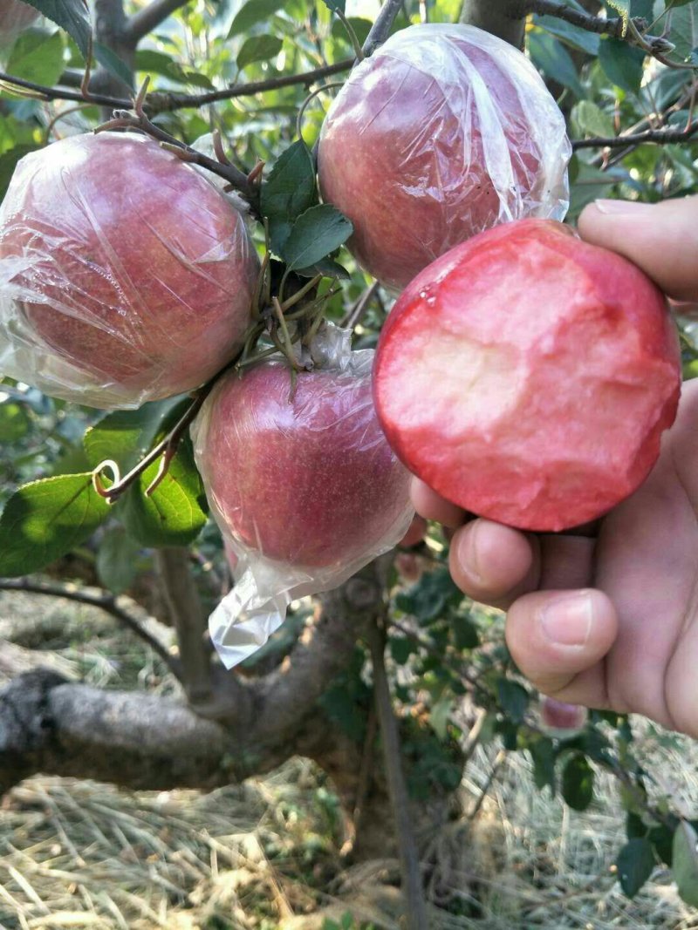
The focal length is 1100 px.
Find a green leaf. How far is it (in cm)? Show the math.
Location: (167, 504)
Edges: (143, 545), (191, 444)
Size in the image = √((191 - 143)² + (545 - 444)²) = 112 px
Actual size ≈ 4.0 cm
Depth = focal length × actual size / size in the image = 1100 × 4.0 / 112 = 39.3 cm
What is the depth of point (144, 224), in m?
0.287
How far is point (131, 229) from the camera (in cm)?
28.7
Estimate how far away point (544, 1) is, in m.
0.335
